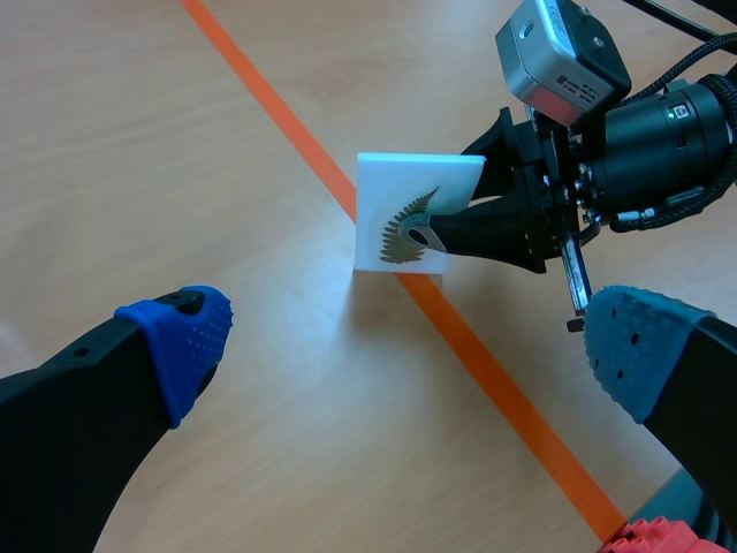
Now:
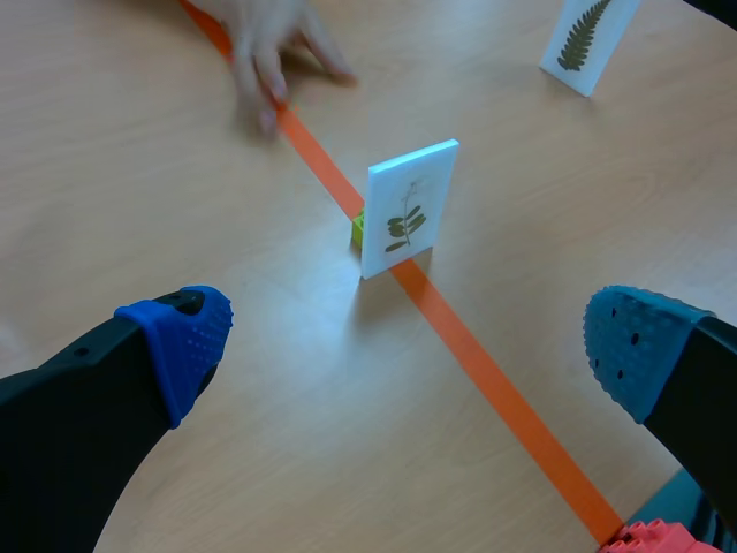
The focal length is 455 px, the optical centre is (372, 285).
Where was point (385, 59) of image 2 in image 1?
[384, 58]
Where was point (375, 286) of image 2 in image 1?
[374, 282]
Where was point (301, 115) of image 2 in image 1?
[300, 115]
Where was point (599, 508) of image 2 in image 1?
[601, 506]
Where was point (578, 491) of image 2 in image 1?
[580, 489]
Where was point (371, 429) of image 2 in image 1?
[372, 427]
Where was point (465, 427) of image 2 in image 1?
[467, 426]
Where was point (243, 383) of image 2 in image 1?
[244, 382]
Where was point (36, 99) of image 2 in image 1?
[36, 100]
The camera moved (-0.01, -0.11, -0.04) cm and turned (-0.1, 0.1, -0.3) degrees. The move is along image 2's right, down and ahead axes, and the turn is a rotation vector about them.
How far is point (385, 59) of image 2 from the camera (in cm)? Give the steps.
Same point in image 1: (384, 58)
Lens distortion: small
With the camera's turn undone = (384, 58) rotated by (0.1, -0.1, 0.3) degrees = (384, 57)
Disparity in y = 57 − 59 = -2 px, too small to triangulate
Depth ≈ 42.2 cm
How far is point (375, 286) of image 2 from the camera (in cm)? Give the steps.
Same point in image 1: (374, 282)
Lens distortion: small
With the camera's turn undone = (374, 282) rotated by (0.1, -0.1, 0.3) degrees = (373, 281)
Disparity in y = 281 − 286 = -5 px, too small to triangulate
Depth ≈ 30.0 cm
